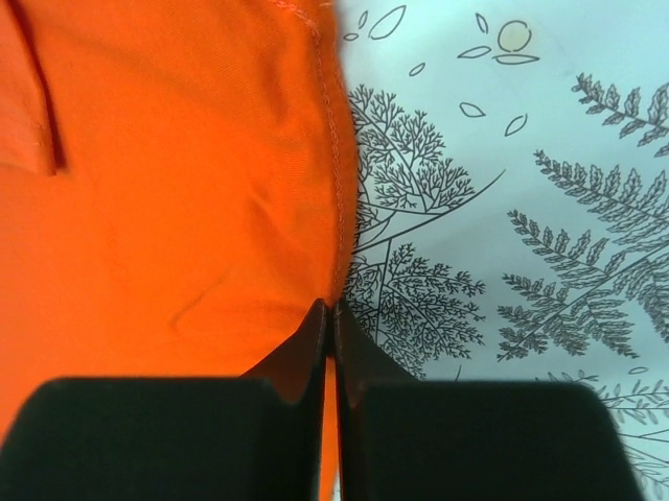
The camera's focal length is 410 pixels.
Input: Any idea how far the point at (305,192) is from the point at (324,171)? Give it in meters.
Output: 0.010
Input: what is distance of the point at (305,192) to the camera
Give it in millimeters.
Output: 130
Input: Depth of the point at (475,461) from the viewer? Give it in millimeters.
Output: 30
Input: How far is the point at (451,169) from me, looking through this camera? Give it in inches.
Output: 4.7
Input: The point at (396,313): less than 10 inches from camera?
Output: yes
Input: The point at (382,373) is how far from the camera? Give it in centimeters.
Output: 8.2
